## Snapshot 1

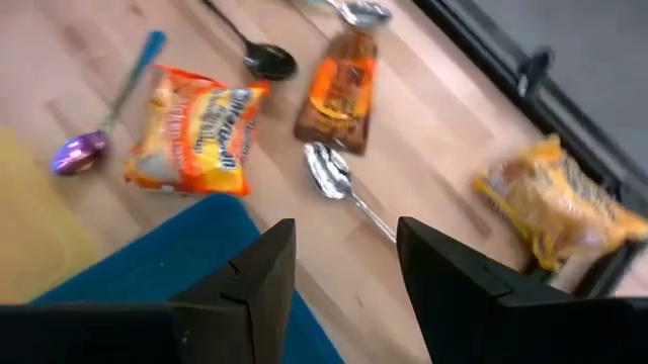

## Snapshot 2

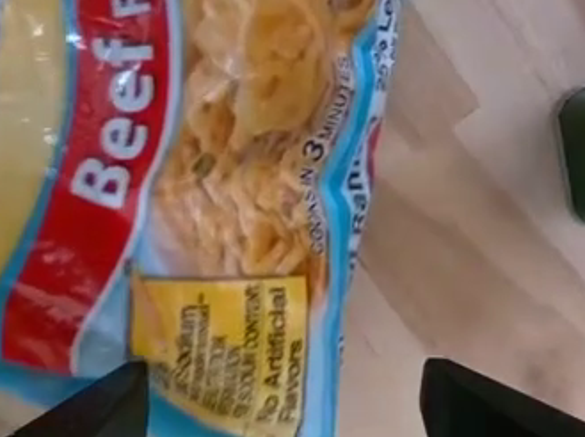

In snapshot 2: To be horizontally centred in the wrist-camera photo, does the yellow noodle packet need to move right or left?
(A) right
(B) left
A
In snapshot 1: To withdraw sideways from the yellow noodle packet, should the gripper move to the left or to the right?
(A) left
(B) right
A
